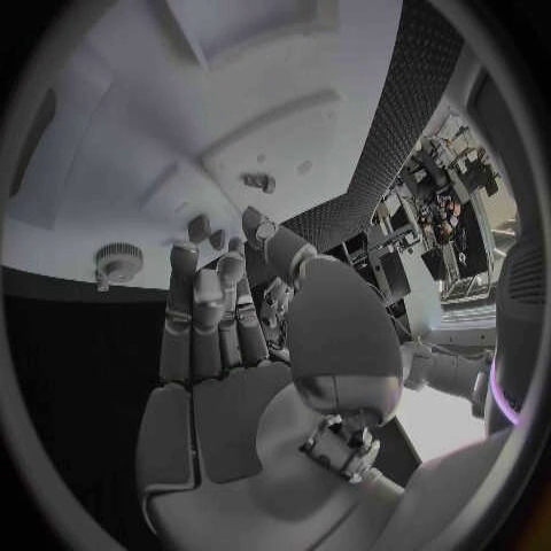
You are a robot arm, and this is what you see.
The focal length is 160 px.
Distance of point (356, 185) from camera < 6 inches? no
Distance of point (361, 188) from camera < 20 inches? yes
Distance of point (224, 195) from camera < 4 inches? no
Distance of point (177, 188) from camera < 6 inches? yes
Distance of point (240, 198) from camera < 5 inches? no
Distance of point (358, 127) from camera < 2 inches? no
